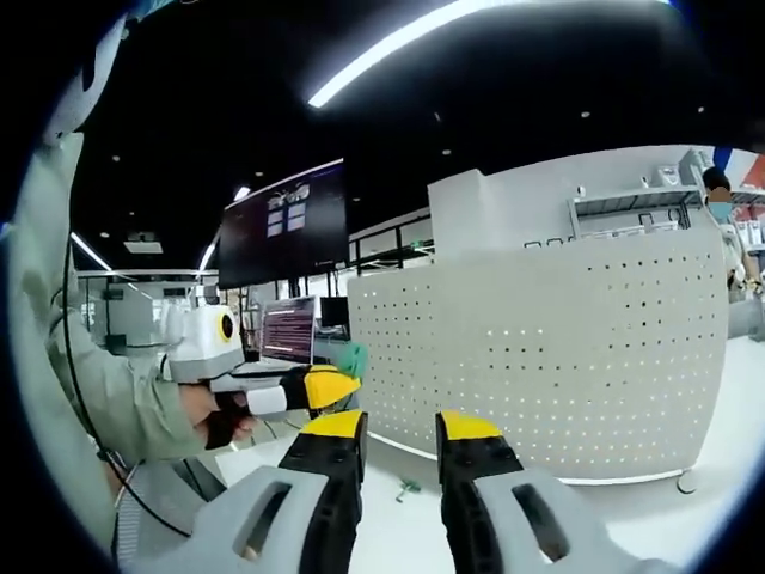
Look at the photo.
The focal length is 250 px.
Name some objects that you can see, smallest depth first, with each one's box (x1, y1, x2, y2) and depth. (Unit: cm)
1. small green object: [396, 478, 421, 503], 33.3 cm
2. large black monitor: [219, 160, 349, 289], 73.5 cm
3. laptop: [235, 297, 316, 374], 83.8 cm
4. black computer monitor: [320, 297, 349, 328], 289.8 cm

